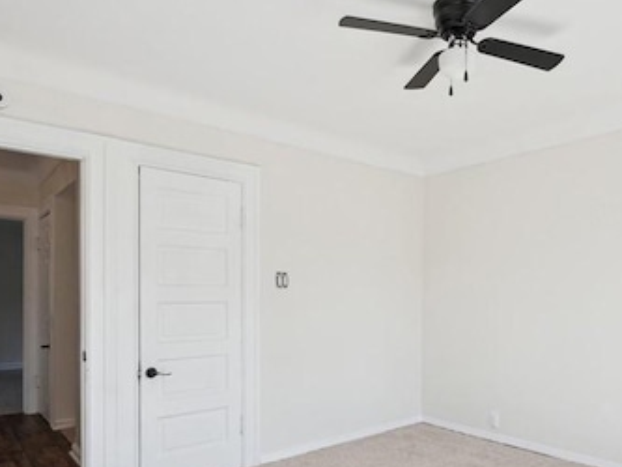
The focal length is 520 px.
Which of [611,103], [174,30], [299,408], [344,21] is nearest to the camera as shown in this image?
[344,21]

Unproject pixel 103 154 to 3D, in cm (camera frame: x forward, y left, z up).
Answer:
(355, 124, 46)

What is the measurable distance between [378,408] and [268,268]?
1.73 metres

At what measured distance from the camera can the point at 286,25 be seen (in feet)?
9.25

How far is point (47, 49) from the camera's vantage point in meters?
3.28

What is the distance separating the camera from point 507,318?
4.24m

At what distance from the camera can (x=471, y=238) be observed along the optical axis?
15.2ft

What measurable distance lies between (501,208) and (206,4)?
2.84 metres

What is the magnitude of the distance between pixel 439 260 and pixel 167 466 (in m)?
2.93

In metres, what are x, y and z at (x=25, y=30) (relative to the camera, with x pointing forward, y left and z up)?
(3.08, 1.41, 1.00)

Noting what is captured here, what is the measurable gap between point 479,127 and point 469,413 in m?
2.52

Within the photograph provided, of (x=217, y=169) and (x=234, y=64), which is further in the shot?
(x=217, y=169)

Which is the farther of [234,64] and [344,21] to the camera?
[234,64]

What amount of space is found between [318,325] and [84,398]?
177 centimetres

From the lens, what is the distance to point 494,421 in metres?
4.24

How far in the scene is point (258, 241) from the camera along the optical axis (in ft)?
13.4

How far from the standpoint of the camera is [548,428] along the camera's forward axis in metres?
3.81

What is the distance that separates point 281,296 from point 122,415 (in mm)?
1387

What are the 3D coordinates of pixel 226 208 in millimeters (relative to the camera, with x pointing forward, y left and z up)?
(3979, 576, 162)

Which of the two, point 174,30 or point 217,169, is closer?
point 174,30

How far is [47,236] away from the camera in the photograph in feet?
18.2

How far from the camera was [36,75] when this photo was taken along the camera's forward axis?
133 inches

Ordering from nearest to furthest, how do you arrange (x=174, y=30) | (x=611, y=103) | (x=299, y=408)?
(x=174, y=30) → (x=611, y=103) → (x=299, y=408)
